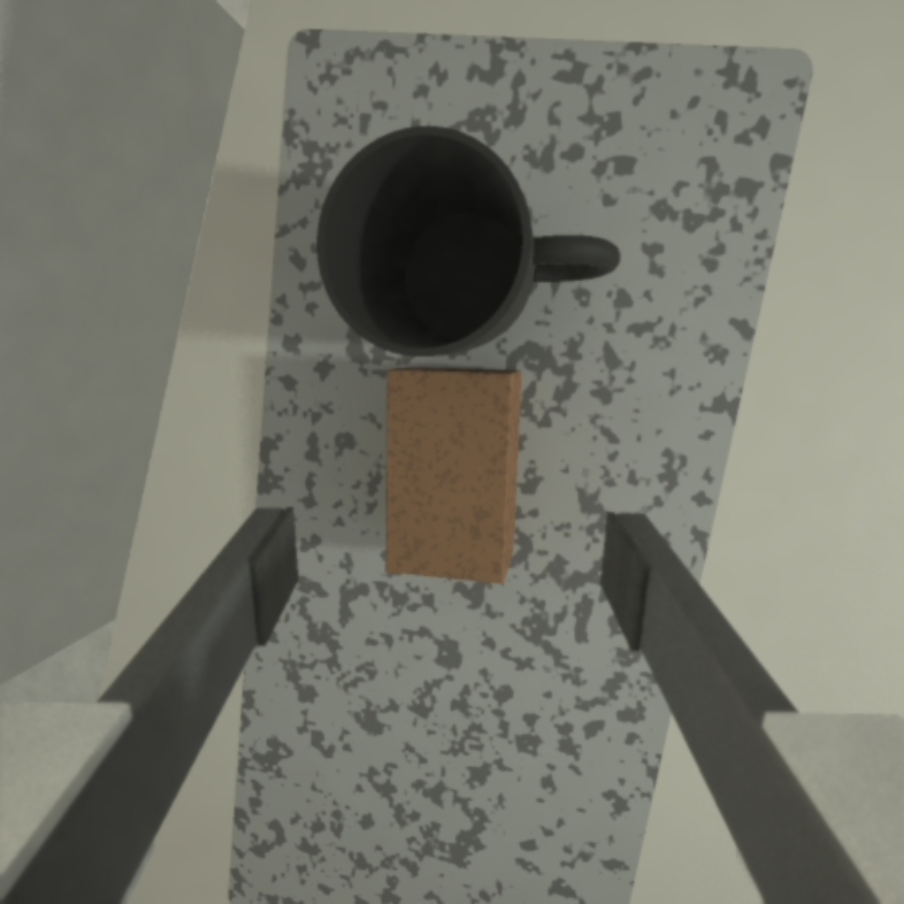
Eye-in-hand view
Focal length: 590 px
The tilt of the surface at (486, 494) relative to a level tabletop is 0°.
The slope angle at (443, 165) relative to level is 88°.
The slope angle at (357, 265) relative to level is 87°.
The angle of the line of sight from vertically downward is 15°.
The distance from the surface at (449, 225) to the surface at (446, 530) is 0.149 metres.
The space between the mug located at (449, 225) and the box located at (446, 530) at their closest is 0.007 metres.
